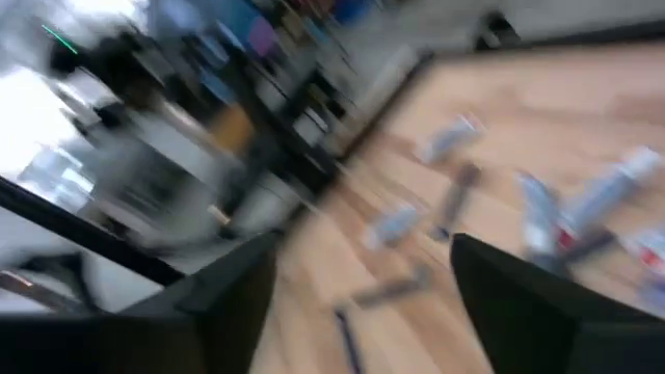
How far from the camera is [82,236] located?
0.639m

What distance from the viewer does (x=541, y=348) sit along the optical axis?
6.7 centimetres

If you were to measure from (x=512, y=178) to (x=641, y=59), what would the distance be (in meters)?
0.174

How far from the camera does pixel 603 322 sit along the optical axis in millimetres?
56

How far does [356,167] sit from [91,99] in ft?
1.525

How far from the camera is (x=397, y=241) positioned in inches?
18.72

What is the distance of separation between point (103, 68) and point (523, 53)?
60.5 centimetres

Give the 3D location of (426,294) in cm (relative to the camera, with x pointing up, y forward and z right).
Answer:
(-12.0, 38.3, 10.6)

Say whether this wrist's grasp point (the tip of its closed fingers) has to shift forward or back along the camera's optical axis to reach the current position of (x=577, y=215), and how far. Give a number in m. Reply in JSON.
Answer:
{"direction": "forward", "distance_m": 0.187}

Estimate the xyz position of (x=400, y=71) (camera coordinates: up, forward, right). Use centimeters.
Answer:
(27.9, 79.9, 16.0)

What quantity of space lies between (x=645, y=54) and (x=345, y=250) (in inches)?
17.52

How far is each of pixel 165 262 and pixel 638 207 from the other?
0.776 m

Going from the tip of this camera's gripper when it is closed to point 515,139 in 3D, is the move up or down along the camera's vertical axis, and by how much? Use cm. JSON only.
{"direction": "up", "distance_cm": 8.0}

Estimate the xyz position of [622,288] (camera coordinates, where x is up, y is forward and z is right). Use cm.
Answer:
(-7.5, 25.0, 21.7)

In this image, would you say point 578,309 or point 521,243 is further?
point 521,243

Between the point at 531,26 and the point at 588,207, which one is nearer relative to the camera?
the point at 588,207

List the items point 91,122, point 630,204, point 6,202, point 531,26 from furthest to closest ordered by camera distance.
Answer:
point 6,202 → point 531,26 → point 91,122 → point 630,204

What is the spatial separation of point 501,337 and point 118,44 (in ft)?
1.740

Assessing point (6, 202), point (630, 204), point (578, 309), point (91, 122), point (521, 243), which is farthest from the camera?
point (6, 202)

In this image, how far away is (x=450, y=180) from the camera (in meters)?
0.468

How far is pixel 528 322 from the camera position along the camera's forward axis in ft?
0.230

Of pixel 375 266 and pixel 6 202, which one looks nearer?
pixel 375 266

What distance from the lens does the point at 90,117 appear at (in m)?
0.433

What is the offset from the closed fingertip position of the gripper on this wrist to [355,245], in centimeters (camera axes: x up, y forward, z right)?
(-7.4, 43.7, 2.6)

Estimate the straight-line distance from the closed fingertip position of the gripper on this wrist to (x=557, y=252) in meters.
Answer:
0.272

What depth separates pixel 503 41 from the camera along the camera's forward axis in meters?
0.550

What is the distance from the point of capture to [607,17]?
44.1 cm
